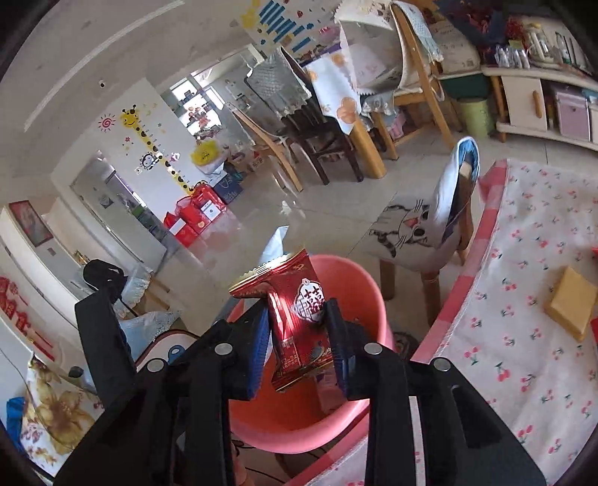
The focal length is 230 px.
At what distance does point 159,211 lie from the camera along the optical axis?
262.7cm

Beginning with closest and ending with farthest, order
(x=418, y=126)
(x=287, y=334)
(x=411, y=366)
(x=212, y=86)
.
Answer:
1. (x=411, y=366)
2. (x=287, y=334)
3. (x=418, y=126)
4. (x=212, y=86)

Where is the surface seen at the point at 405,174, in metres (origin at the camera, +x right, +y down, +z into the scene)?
(0.596, -0.417, 1.171)

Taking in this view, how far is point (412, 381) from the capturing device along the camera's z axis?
2.50 inches

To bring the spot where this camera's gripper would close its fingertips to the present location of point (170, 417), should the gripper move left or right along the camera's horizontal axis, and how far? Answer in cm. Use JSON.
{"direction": "left", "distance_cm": 4.1}

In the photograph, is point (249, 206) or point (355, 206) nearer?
point (355, 206)

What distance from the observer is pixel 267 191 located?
233.8cm

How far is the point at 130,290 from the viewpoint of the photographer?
139.4cm

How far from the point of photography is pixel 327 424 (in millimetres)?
132

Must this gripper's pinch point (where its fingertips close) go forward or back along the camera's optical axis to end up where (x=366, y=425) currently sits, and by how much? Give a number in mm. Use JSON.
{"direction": "forward", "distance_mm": 24}

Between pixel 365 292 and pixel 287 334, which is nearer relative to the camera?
pixel 287 334

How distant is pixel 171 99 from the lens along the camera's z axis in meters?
2.903

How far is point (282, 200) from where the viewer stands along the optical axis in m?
1.931

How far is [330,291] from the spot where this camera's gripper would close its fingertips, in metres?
0.165

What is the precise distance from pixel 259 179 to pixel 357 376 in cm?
299.0

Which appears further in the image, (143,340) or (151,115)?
(151,115)

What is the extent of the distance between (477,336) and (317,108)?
122.1 cm

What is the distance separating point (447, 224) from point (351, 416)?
31.0 centimetres

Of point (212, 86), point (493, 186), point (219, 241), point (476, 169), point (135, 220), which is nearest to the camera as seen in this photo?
point (493, 186)

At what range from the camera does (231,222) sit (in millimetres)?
2357

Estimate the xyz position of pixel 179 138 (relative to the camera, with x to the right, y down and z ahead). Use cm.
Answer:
(-167.4, -151.5, 261.1)

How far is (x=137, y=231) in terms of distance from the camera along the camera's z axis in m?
3.005

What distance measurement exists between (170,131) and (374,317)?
341.3cm

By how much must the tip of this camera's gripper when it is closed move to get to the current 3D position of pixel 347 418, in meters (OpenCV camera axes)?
(0.033, 0.088, 0.002)

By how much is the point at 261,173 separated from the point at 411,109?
2178mm

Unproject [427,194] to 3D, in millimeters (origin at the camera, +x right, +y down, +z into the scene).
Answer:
(365, -152, 583)

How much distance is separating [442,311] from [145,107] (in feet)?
11.961
